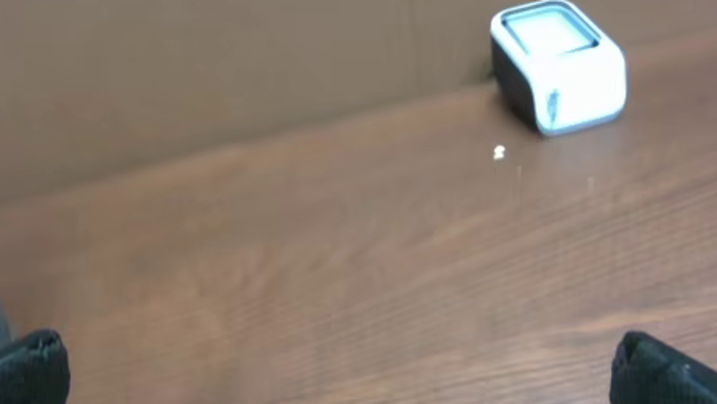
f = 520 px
What distance separates the spot at <130, 159> from the camera? A rough figure will do. Tell me briefly.

Depth: 621 millimeters.

From the camera's point of view, is the spot at <437, 4> or the spot at <277, 367> farther away? Answer in a sentence.

The spot at <437, 4> is the more distant one.

For this photo, is the spot at <629, 258> or the spot at <253, 95> closer to the camera? Answer in a sentence.

The spot at <629, 258> is the nearer one.

the spot at <405, 178> further from lens than the spot at <18, 189>
Yes or no?

No

Could you work out the distance between the spot at <130, 159> and the spot at <253, 95>? A rough figure will do. Answer in a sentence.

I'd say 173 millimeters.

